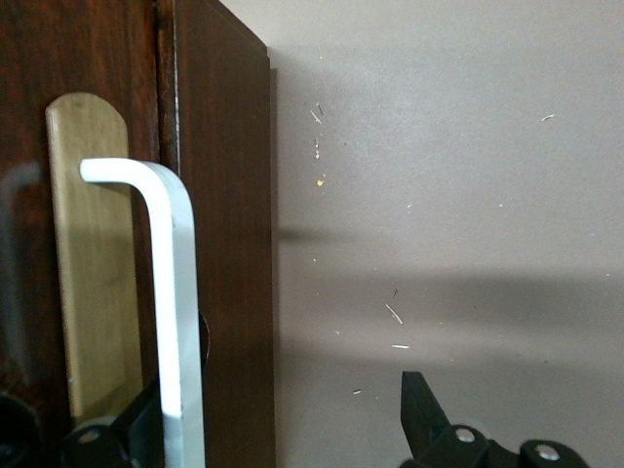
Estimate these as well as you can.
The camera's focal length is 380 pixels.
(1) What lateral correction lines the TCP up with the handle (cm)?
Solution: Left 3.3 centimeters.
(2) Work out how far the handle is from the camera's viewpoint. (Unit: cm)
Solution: 11.4 centimeters.
